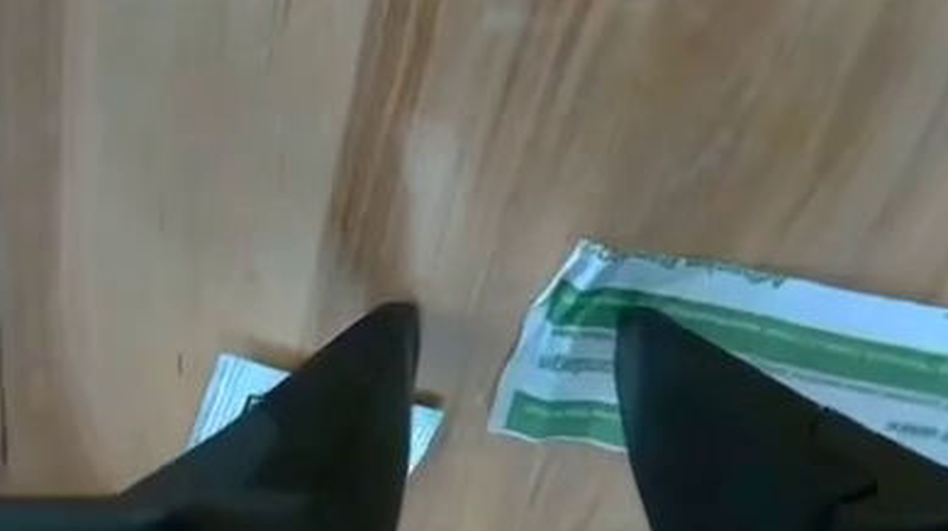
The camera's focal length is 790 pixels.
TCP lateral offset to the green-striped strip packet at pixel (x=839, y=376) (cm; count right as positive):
4.1
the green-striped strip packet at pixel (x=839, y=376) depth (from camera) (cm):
10.3
